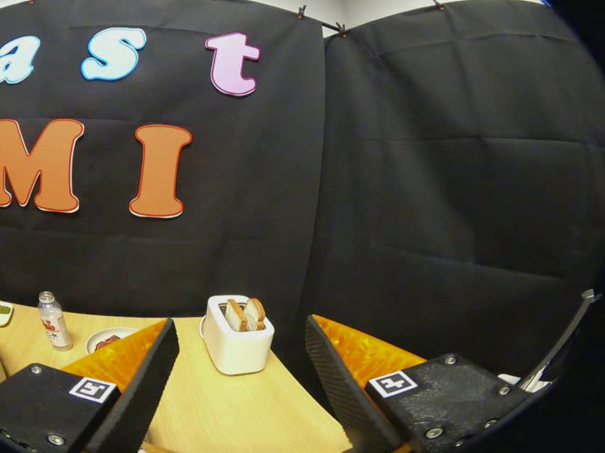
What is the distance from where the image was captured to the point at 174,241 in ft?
2.47

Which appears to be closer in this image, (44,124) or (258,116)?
(44,124)

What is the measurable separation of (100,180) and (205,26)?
710mm

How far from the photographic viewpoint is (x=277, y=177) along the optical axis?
2.979 feet

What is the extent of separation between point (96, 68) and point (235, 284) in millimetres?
954

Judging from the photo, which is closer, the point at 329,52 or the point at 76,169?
the point at 76,169

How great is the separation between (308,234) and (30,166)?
1.01m

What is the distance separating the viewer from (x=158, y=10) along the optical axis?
50.9 centimetres

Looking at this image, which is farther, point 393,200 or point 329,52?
point 329,52

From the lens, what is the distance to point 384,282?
775mm

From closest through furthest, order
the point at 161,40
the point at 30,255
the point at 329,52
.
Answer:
the point at 30,255
the point at 161,40
the point at 329,52

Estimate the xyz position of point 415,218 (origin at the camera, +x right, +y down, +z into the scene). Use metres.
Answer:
(0.329, -0.018, 0.722)

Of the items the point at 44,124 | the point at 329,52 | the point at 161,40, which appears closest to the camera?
the point at 44,124

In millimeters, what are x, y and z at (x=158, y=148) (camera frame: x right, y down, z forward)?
(-411, -256, 658)

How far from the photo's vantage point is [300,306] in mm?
1038

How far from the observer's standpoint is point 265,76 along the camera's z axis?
0.81m

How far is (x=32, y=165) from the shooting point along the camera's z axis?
0.44m

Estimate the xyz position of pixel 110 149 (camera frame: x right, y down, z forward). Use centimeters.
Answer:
(-53.2, -24.4, 57.4)

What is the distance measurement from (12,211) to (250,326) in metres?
0.80

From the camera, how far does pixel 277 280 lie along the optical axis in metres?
1.00

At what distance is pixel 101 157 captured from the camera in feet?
1.85

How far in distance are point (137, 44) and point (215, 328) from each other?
0.97 meters

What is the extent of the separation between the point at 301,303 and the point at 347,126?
2.582 feet
